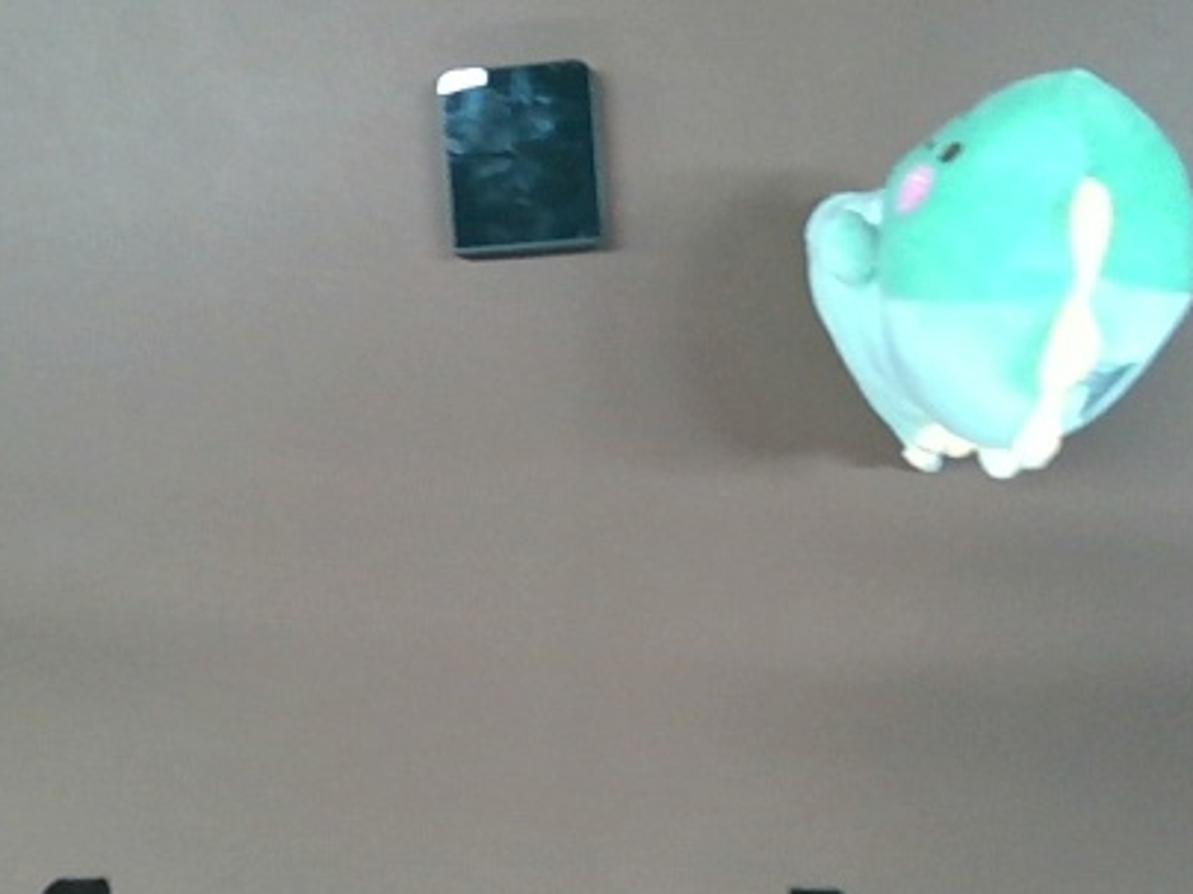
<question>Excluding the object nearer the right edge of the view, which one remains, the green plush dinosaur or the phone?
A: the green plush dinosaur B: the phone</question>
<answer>B</answer>
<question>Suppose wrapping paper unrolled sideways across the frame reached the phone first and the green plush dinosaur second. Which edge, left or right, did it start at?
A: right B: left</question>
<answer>B</answer>
